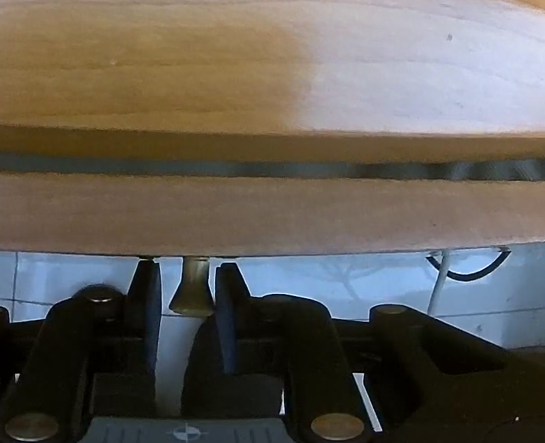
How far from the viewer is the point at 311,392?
2.90 inches

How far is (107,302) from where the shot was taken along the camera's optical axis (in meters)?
0.104

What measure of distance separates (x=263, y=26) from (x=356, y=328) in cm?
8.5

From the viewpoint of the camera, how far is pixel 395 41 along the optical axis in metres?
0.146

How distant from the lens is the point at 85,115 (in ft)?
0.411

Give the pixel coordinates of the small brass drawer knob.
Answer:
[193,288]

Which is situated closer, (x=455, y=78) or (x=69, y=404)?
(x=69, y=404)

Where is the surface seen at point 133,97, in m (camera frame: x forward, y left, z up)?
(0.129, 0.036, 0.032)

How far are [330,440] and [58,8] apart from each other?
124 mm

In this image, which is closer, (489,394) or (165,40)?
(489,394)

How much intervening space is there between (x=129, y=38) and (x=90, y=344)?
0.083 m

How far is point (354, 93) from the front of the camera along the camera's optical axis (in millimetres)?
142

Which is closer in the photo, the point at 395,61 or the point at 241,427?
the point at 241,427

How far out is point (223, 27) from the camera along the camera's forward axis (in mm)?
135

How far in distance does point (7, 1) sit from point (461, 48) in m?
0.137

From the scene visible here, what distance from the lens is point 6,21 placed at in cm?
12.1

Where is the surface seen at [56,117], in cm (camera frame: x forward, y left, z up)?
(12.3, 5.5, 2.6)

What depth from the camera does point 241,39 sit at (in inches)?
5.34
